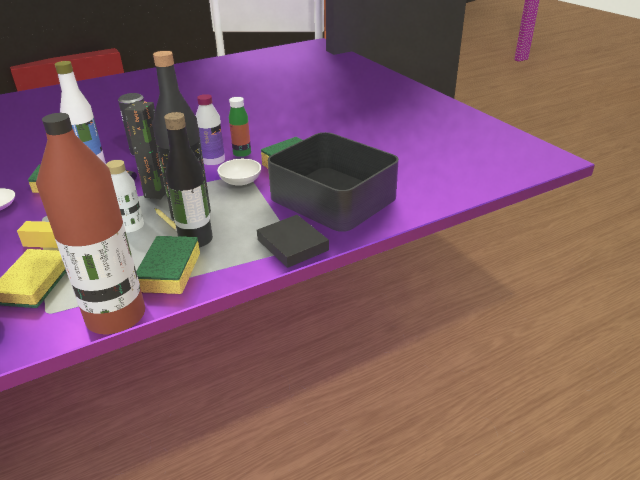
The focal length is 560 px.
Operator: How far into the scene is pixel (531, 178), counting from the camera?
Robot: Looks like 1.16 m.
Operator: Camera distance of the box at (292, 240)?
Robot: About 0.95 m.
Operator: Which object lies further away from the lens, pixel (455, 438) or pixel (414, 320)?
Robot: It would be pixel (414, 320).
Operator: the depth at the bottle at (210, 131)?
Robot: Looks like 1.19 m.
